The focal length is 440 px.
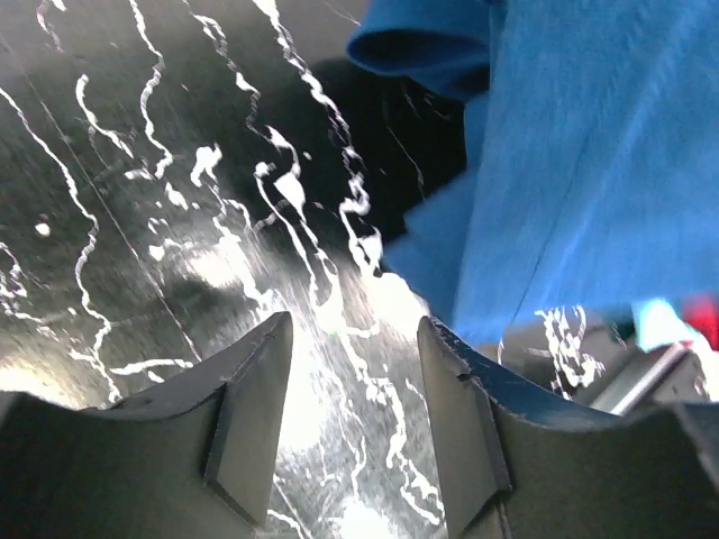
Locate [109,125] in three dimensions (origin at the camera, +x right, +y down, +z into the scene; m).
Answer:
(-0.122, -0.072, 0.211)

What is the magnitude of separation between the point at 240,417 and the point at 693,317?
43.2cm

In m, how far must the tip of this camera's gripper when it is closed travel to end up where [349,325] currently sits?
0.12

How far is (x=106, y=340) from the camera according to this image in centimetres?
21.2

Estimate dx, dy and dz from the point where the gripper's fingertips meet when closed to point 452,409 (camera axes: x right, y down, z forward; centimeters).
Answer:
(2.3, 1.2, -4.9)

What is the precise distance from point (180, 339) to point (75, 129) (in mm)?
112

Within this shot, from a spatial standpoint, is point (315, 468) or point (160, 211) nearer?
point (160, 211)

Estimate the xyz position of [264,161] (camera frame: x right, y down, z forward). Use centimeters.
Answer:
(-5.4, -6.3, 24.5)

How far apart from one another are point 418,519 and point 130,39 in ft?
1.09

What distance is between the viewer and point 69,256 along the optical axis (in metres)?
0.20

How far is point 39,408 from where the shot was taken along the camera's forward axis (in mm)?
39

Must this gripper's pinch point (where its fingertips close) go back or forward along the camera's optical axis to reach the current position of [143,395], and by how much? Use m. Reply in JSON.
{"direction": "back", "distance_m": 0.069}

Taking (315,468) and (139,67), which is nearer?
(139,67)

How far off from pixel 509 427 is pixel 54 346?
0.22m

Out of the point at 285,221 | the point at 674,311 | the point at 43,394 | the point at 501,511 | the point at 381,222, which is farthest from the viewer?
the point at 674,311

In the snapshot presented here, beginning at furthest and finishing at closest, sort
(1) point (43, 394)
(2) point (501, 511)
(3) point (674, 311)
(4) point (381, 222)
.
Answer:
(3) point (674, 311)
(4) point (381, 222)
(1) point (43, 394)
(2) point (501, 511)

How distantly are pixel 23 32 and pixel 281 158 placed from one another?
127 mm

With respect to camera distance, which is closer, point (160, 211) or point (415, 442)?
point (160, 211)

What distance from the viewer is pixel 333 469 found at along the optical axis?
268mm

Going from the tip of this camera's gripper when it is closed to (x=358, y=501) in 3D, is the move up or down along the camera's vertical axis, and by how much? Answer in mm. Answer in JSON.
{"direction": "down", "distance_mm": 125}

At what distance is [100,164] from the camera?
0.687 feet

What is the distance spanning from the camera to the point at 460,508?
9.3cm

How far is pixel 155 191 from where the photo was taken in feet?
0.72

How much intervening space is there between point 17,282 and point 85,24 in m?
0.12

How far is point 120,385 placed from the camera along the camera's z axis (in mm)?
216

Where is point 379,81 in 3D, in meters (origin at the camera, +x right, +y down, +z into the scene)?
(0.011, -0.121, 0.276)

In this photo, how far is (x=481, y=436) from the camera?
0.08 meters
